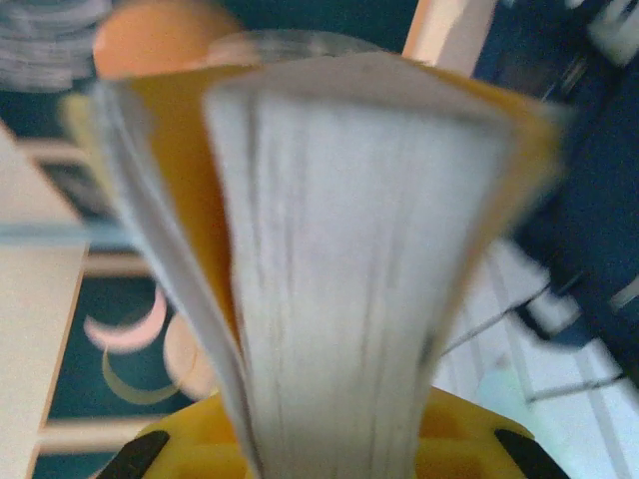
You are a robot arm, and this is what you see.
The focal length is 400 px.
distance camera to the white pages located at column 349, row 250: 5 cm
camera range to the spot at pixel column 440, row 416: 7 cm
farther from viewpoint the spot at pixel column 534, row 211 vs the bag located at column 589, row 180: the spot at pixel column 534, row 211
the spot at pixel column 77, row 376 depth value: 76 cm
